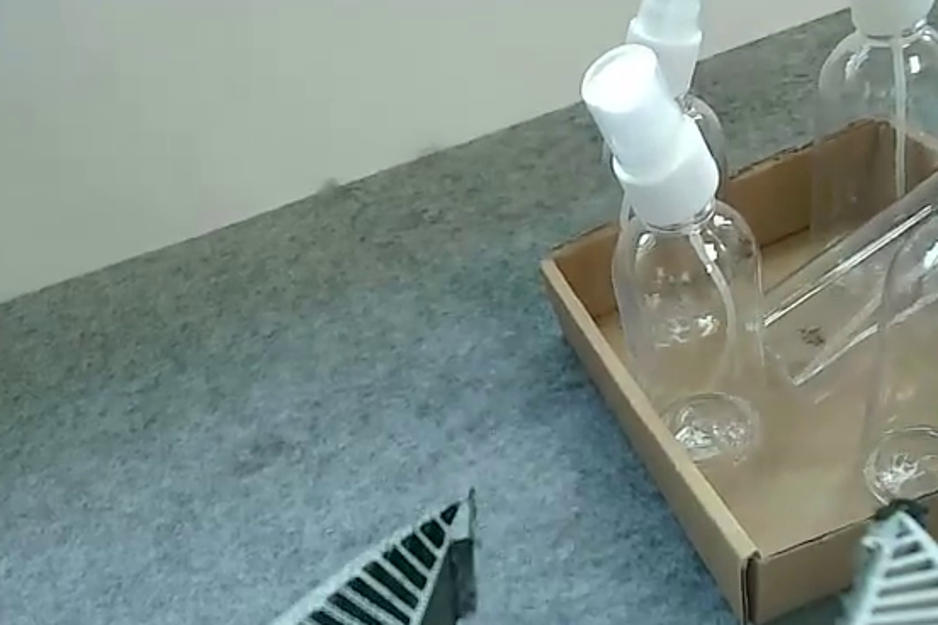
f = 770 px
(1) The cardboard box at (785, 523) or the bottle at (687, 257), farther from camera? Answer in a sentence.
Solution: That would be the cardboard box.
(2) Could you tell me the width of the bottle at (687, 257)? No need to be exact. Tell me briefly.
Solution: Something like 0.04 meters.
